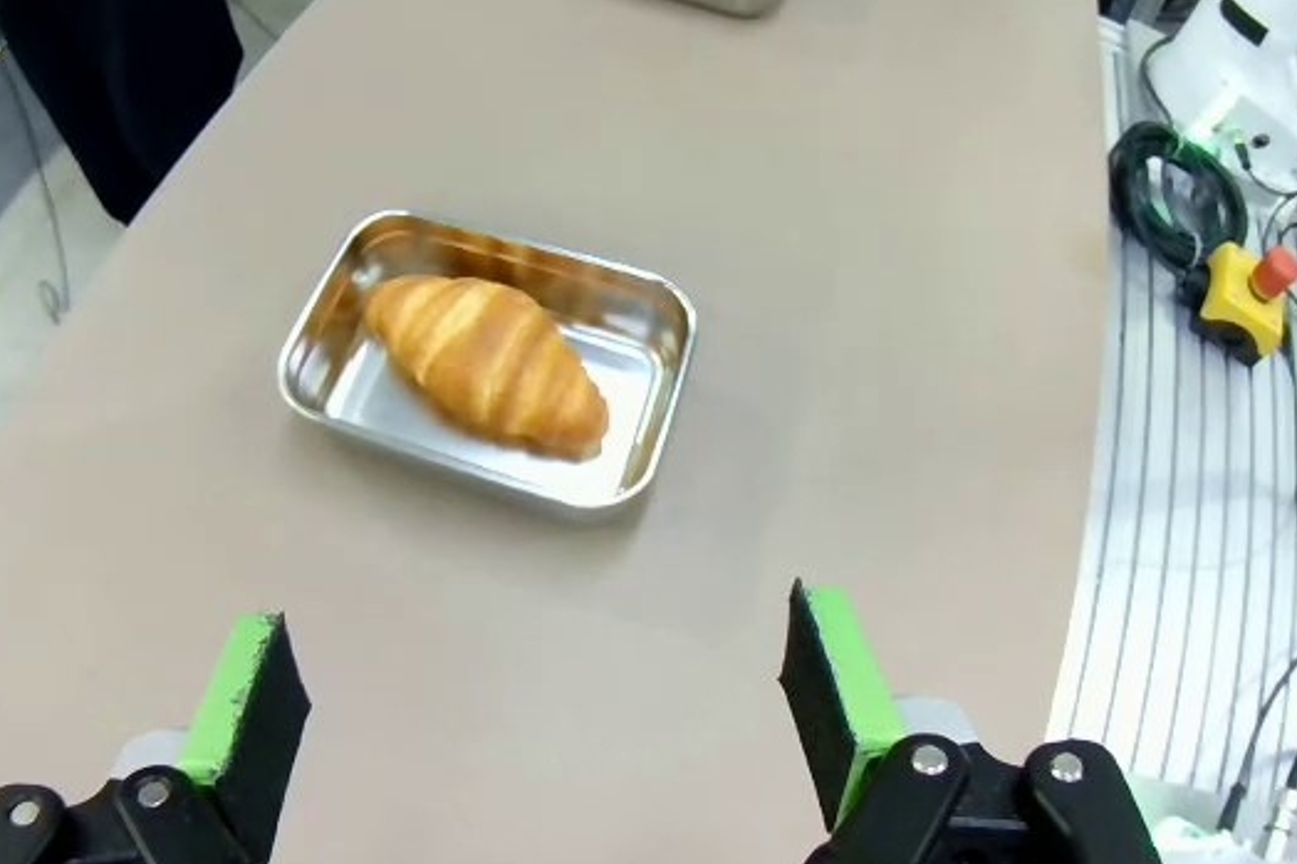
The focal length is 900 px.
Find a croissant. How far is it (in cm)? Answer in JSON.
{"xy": [469, 340], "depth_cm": 43.5}
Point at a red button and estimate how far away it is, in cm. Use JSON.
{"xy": [1278, 271], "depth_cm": 54.9}
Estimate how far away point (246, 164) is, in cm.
55.6
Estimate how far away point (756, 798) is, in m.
0.368
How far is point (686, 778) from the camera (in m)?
0.374
